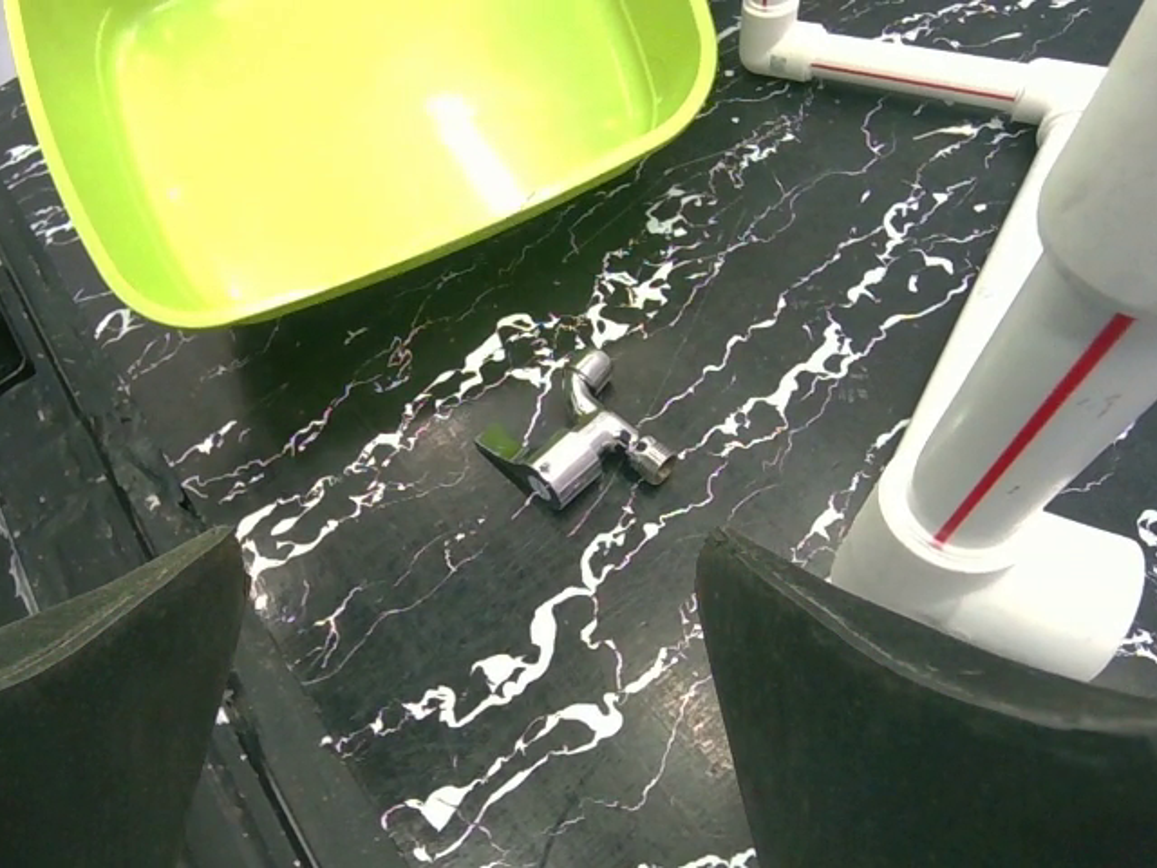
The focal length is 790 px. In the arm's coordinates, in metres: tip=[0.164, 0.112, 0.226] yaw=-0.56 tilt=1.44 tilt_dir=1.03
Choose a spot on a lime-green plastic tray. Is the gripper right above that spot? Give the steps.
Lime-green plastic tray: pixel (293, 143)
Where the gripper would land: (572, 759)
Gap right in the picture: about -0.129 m
Gap up in the picture: about 0.334 m
Picture right, in the arm's axes = (cos(yaw), sin(yaw)) = (cos(-0.56), sin(-0.56)) = (0.847, -0.531)
Picture up, in the arm's axes = (-sin(yaw), cos(yaw)) = (0.531, 0.847)
Move = gap right * picture right + gap up * picture up = -0.129 * (0.847, -0.531) + 0.334 * (0.531, 0.847) = (0.068, 0.351) m
Goal = tip + move = (0.164, 0.112) + (0.068, 0.351) = (0.232, 0.463) m
Distance to move = sqrt(0.068^2 + 0.351^2) = 0.358 m
Lined up (within 0.02 m)? 0.358 >= 0.02, so no
